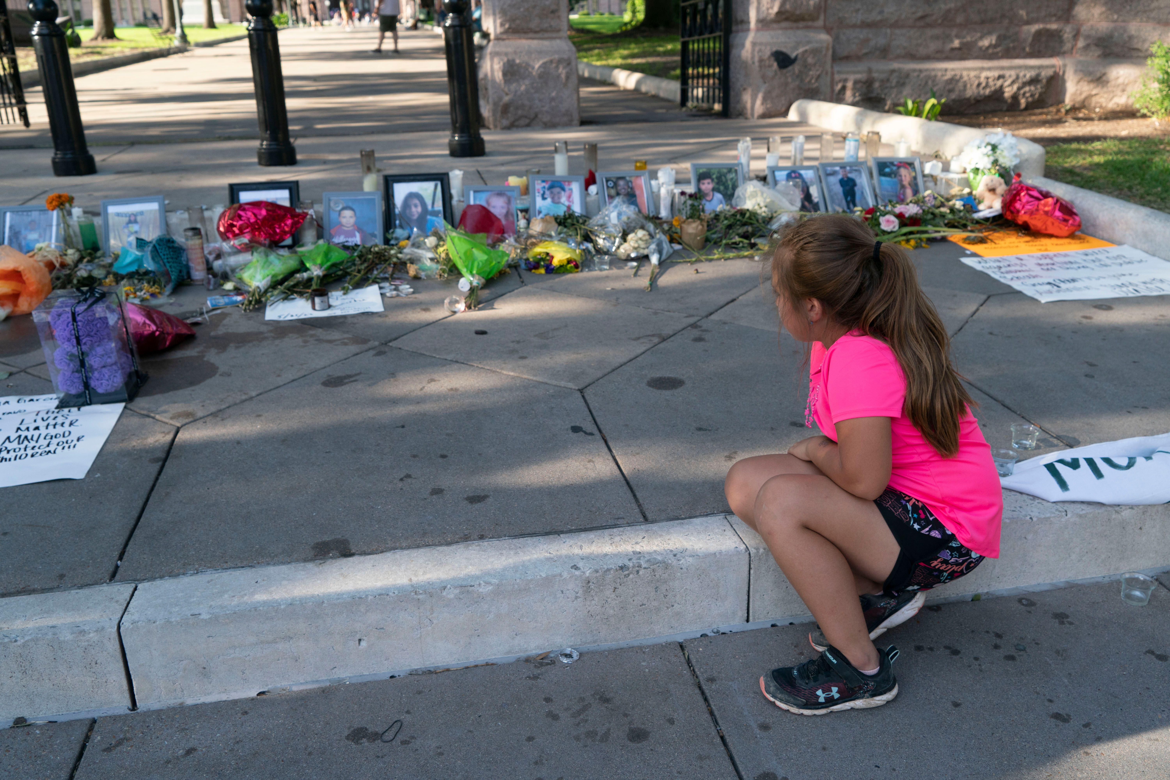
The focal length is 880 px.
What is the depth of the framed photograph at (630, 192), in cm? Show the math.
Edges: (598, 192), (652, 192)
Physical span ≈ 36.1 cm
Span in the image = 652 - 598 = 54 px
Distance = focal length × physical span / span in the image = 880 × 36.1 / 54 = 588.3 cm
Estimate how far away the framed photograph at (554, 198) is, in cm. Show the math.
Edges: (529, 196), (585, 196)
Physical span ≈ 36.7 cm
Span in the image = 585 - 529 = 56 px
Distance = focal length × physical span / span in the image = 880 × 36.7 / 56 = 576.7 cm
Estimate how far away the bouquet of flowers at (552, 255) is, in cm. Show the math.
Edges: (526, 257), (581, 257)
Physical span ≈ 32.8 cm
Span in the image = 581 - 526 = 55 px
Distance = focal length × physical span / span in the image = 880 × 32.8 / 55 = 524.8 cm
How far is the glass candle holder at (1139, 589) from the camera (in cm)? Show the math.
Edges: (1121, 583), (1157, 583)
Physical span ≈ 10.6 cm
Span in the image = 1157 - 1121 = 36 px
Distance = focal length × physical span / span in the image = 880 × 10.6 / 36 = 259.1 cm
